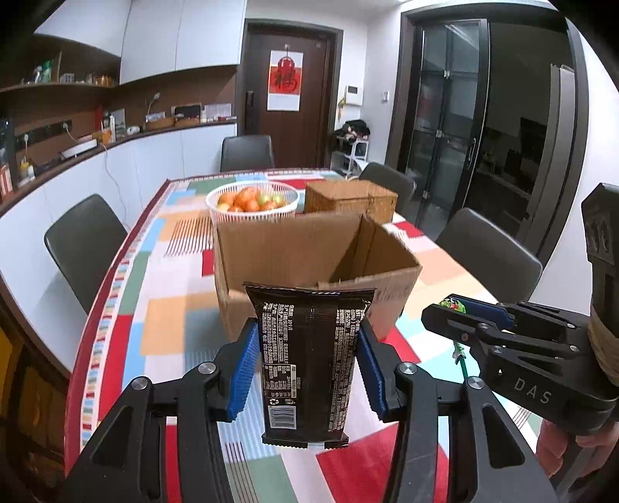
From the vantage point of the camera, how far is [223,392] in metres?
0.068

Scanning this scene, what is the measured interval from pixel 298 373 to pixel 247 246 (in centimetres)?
24.5

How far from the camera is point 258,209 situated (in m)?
0.543

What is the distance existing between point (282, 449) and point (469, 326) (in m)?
0.230

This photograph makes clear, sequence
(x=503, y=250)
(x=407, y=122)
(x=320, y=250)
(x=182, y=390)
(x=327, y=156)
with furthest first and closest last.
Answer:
(x=327, y=156)
(x=407, y=122)
(x=503, y=250)
(x=320, y=250)
(x=182, y=390)

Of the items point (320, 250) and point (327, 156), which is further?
point (327, 156)

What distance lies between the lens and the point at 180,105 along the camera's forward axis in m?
1.503

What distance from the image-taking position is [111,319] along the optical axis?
310 millimetres

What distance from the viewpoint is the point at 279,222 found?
32.4 centimetres

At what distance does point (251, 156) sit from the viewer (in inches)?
60.09

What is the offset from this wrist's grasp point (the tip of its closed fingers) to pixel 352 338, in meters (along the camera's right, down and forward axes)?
(0.023, 0.002, -0.020)

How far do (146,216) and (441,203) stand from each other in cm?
177.4

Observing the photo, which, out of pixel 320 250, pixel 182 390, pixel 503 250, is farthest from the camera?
pixel 503 250

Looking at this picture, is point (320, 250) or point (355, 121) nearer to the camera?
point (320, 250)

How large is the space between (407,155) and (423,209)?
1.608 ft

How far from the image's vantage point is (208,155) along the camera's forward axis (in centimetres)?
164.8

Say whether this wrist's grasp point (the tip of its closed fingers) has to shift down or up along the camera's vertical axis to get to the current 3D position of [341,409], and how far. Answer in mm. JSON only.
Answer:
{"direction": "down", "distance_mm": 42}

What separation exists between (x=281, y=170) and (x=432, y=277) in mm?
914

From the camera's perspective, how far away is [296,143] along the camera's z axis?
89.04 inches

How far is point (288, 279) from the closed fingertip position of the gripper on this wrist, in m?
0.263

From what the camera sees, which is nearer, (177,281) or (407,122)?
(177,281)

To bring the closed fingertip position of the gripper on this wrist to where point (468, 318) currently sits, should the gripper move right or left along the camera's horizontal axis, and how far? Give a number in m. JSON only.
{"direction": "right", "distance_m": 0.107}

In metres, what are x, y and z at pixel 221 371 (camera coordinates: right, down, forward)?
(-0.031, 0.039, 0.076)

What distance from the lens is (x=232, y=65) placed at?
4.382ft

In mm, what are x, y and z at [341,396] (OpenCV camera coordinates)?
(18, 69, 108)

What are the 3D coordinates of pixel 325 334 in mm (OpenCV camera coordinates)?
(9, 35, 111)

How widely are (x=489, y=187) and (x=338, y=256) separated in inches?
131.11
